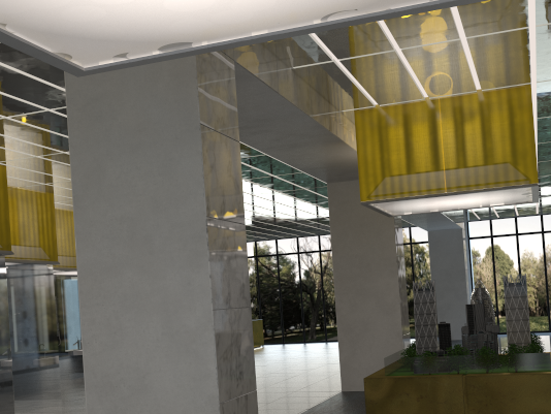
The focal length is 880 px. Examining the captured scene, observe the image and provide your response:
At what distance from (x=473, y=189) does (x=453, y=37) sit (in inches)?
167

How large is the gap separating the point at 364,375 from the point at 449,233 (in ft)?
75.2

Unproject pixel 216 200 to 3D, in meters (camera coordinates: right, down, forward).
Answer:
(-0.66, -0.07, 9.81)

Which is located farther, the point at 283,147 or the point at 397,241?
the point at 397,241

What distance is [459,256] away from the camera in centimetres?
4432

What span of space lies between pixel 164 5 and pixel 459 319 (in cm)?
4056

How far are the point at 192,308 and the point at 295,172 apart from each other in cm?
1552

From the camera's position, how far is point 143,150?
9.72 m

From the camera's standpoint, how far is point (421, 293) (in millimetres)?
19280

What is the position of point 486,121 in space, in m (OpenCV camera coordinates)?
(3.68, -1.48, 16.56)

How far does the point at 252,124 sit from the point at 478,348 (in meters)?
7.29

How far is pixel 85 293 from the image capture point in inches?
385

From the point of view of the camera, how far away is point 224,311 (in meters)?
9.70

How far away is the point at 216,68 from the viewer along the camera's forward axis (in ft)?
33.7

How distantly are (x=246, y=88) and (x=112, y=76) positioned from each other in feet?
9.42

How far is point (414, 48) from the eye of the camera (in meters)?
13.3

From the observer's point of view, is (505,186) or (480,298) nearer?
(505,186)

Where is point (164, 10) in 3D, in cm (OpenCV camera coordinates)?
(-65, -114, 526)

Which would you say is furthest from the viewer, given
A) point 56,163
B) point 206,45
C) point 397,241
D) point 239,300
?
point 397,241

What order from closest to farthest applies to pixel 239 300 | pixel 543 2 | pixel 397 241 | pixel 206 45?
pixel 206 45
pixel 239 300
pixel 543 2
pixel 397 241

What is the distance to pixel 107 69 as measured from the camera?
6.27 metres

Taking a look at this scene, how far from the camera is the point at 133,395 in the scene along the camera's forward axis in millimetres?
9523

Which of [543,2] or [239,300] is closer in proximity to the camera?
[239,300]
